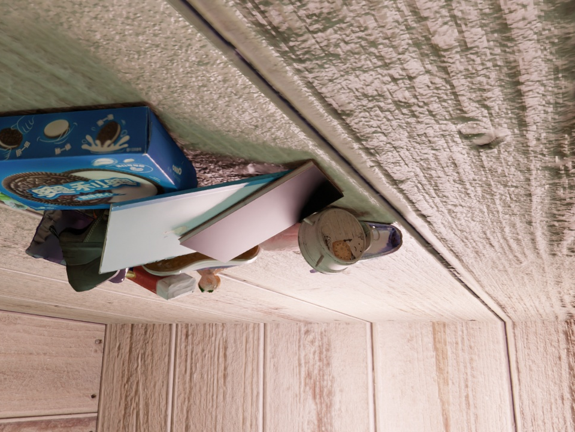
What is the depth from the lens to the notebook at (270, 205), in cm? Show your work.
Edges: (196, 251), (327, 176)
Real size parallel to the image plane ≈ 21.2 cm
Size in the image = √((327 - 196)² + (251 - 176)²) = 151 px
Focal length ≈ 550 px
Distance = focal length × real size / size in the image = 550 × 21.2 / 151 = 77.2 cm
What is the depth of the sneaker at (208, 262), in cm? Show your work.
Edges: (143, 268), (259, 253)
Real size parallel to the image plane ≈ 22.5 cm
Size in the image = √((259 - 143)² + (268 - 253)²) = 117 px
Distance = focal length × real size / size in the image = 550 × 22.5 / 117 = 105.8 cm
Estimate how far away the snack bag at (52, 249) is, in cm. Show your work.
Edges: (29, 243), (125, 274)
Real size parallel to the image plane ≈ 16.6 cm
Size in the image = √((125 - 29)² + (274 - 243)²) = 101 px
Distance = focal length × real size / size in the image = 550 × 16.6 / 101 = 90.4 cm
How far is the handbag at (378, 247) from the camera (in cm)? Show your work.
Edges: (310, 270), (402, 243)
Real size parallel to the image plane ≈ 17.6 cm
Size in the image = √((402 - 310)² + (270 - 243)²) = 96 px
Distance = focal length × real size / size in the image = 550 × 17.6 / 96 = 100.8 cm
